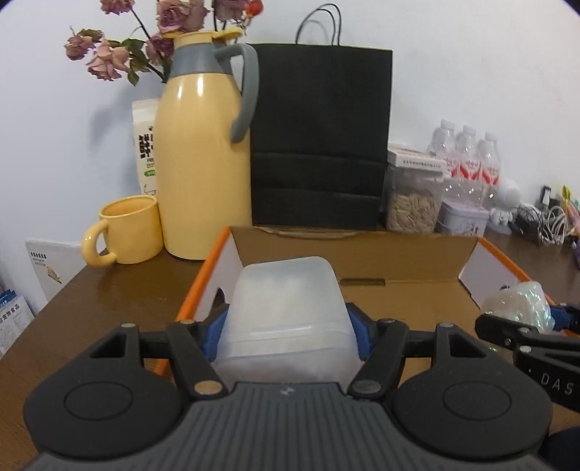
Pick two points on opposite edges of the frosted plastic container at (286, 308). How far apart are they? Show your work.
Physical span ~ 5.7 cm
Opposite edges: (225, 320), (351, 322)
Span in pixels = sqrt((351 - 225)**2 + (322 - 320)**2) = 126 px
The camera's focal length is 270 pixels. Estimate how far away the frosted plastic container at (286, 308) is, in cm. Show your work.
Depth = focal length * physical span / span in pixels = 270 * 5.7 / 126 = 12.2 cm
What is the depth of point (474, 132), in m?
0.458
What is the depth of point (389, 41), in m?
0.419
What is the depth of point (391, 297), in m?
0.299
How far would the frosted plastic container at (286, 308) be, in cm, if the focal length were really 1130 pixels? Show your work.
Depth = focal length * physical span / span in pixels = 1130 * 5.7 / 126 = 51.1 cm
